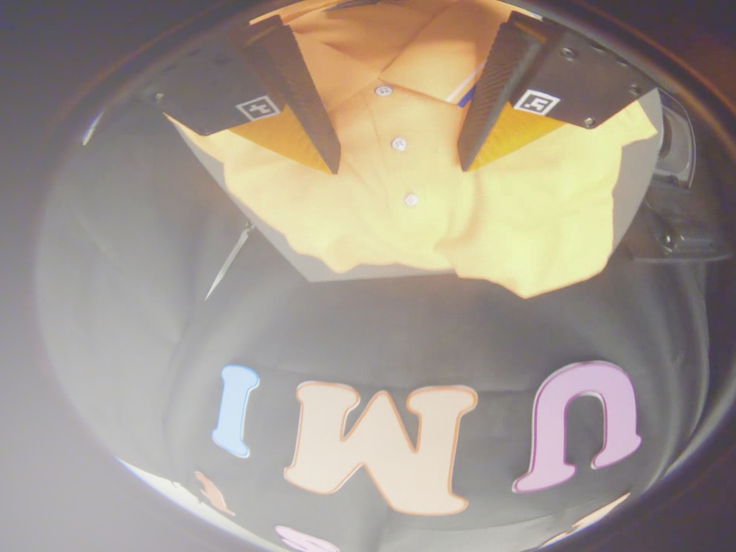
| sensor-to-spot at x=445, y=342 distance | 17 in. |
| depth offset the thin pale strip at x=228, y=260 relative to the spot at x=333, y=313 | 14 in. |
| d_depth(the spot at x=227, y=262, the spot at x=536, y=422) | 24 in. |
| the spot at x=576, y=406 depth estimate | 10 in. |
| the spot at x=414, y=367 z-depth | 16 in. |
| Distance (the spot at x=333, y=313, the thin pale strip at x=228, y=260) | 24 in. |
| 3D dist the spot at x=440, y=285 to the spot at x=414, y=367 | 8 in. |
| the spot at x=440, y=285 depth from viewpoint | 21 in. |
